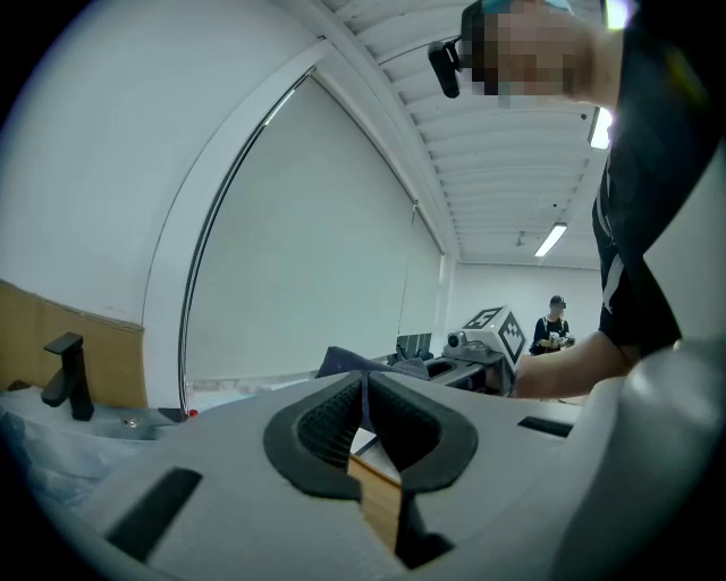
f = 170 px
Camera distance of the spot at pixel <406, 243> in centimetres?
191 centimetres.
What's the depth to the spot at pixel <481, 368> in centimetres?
16 centimetres.
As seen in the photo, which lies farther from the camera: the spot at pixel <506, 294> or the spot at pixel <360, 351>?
The spot at pixel <506, 294>.
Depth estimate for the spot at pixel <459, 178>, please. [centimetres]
182 centimetres.
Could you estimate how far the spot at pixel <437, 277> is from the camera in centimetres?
320 centimetres.
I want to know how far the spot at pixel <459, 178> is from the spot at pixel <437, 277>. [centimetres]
185 centimetres.
